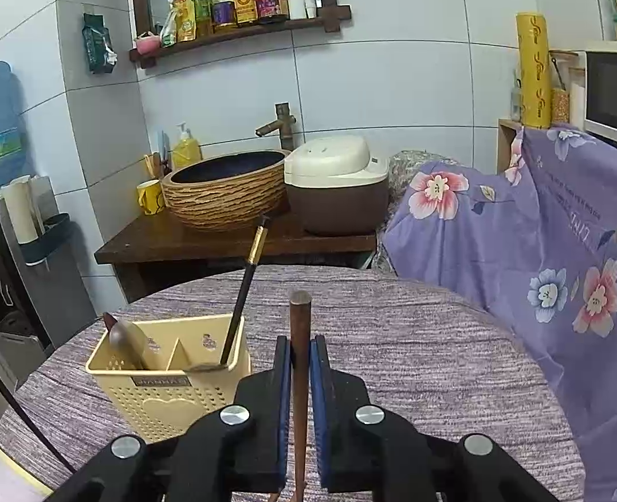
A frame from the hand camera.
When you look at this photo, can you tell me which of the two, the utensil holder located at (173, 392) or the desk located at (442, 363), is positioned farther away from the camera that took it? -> the desk
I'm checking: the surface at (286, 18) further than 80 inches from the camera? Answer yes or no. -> no
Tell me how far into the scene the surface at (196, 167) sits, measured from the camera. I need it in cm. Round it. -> about 108 centimeters
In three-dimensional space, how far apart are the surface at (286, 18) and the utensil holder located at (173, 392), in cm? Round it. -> about 105 centimeters
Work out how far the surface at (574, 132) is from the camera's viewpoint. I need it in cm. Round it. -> about 66 centimeters
